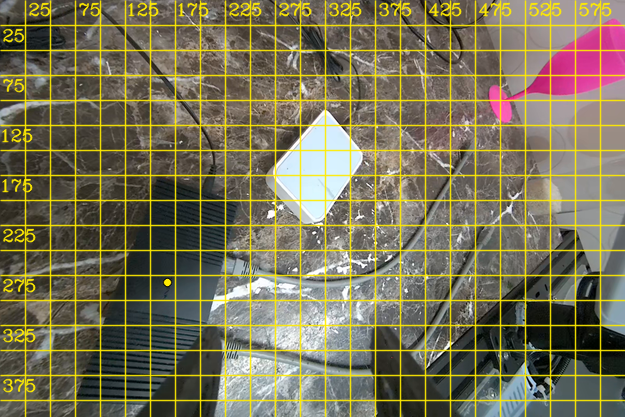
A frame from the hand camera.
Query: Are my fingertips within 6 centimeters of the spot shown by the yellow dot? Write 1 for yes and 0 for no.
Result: 0
